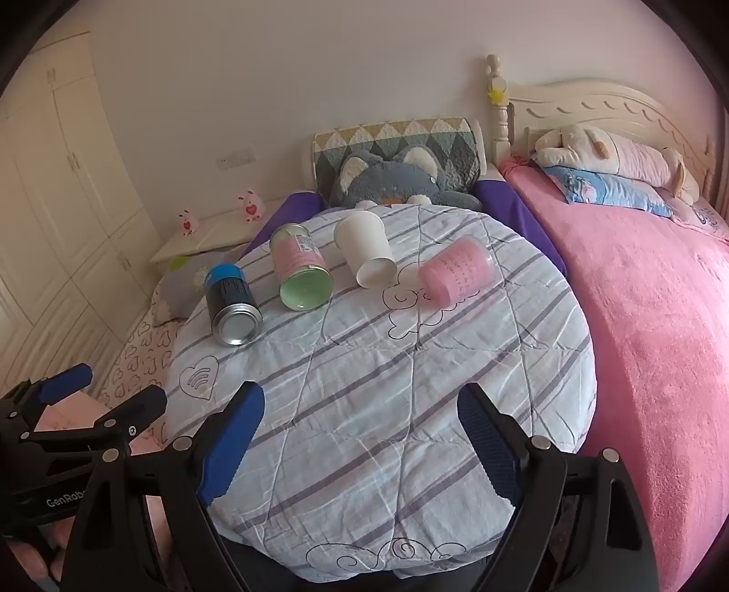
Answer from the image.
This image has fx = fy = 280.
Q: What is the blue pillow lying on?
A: The pink bed
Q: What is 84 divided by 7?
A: 84 divided by 7 is 12.
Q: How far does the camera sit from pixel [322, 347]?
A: 308 millimeters
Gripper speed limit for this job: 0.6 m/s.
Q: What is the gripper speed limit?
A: 0.6 m/s
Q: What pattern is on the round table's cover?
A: It has diagonal stripes and some line drawings.
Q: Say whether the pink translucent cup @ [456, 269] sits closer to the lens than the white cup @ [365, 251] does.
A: yes
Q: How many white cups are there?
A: There is one white cup.
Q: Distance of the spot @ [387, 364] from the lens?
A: 275 millimeters
